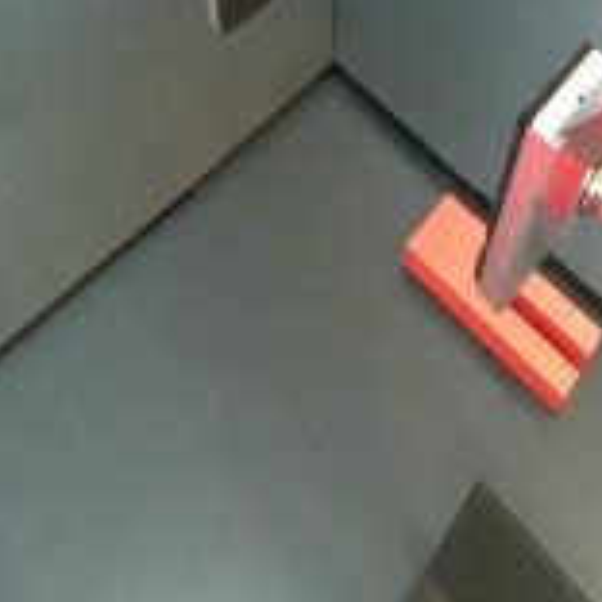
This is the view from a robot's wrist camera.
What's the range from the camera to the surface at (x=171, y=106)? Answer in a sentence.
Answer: The distance between the lens and the surface at (x=171, y=106) is 346 mm.
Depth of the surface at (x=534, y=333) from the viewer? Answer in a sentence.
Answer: Seen from the camera, the surface at (x=534, y=333) lies at a depth of 304 mm.
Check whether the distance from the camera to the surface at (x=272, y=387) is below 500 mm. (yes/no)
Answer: Yes
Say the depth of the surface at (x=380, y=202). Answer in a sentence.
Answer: In camera coordinates, the surface at (x=380, y=202) has a depth of 360 mm.
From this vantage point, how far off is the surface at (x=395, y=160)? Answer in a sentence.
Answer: The range from the camera to the surface at (x=395, y=160) is 373 mm.
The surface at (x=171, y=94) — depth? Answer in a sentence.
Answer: Along the camera's viewing axis, the surface at (x=171, y=94) is 346 mm out.
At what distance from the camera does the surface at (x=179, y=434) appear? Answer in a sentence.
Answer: The estimated depth of the surface at (x=179, y=434) from the camera is 302 mm.
